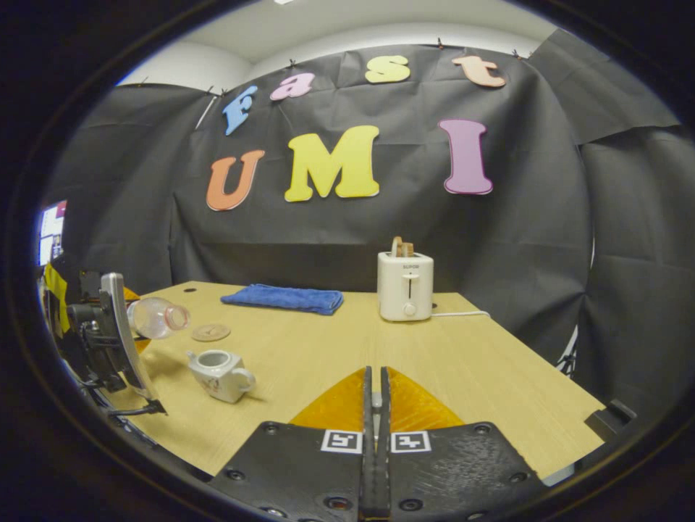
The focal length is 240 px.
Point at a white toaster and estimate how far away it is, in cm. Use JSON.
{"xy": [405, 285], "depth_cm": 55.2}
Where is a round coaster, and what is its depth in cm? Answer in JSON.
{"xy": [210, 332], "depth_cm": 43.3}
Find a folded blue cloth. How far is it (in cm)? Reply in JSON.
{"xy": [282, 298], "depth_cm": 66.7}
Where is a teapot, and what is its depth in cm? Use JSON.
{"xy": [220, 373], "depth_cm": 20.5}
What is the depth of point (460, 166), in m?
0.652
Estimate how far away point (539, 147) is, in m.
0.552
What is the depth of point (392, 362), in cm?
37.1
